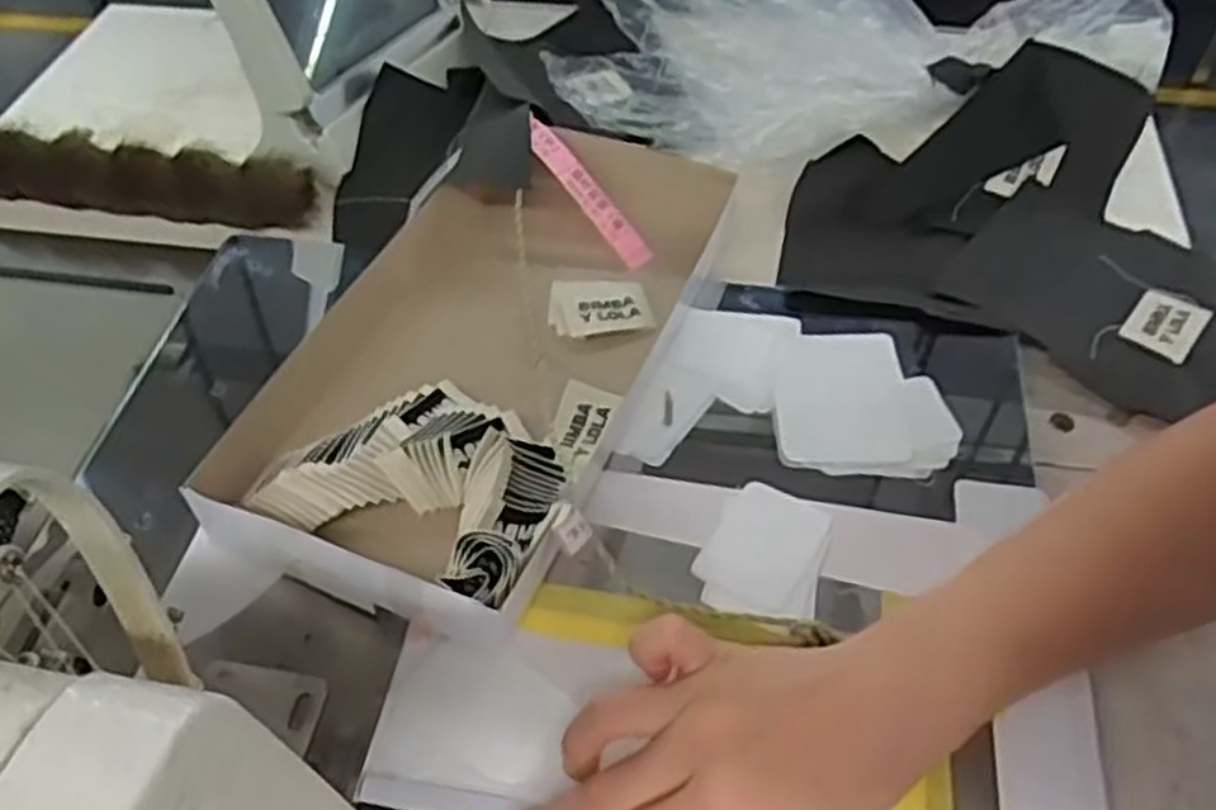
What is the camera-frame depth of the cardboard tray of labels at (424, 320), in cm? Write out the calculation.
Edges: (582, 132), (328, 596)
Physical size across the line of sight ≈ 27.1 cm
Size in the image = √((582 − 328)² + (596 − 132)²) = 529 px
Focal length ≈ 970 px
Distance = focal length × physical size / size in the image = 970 × 27.1 / 529 = 49.7 cm
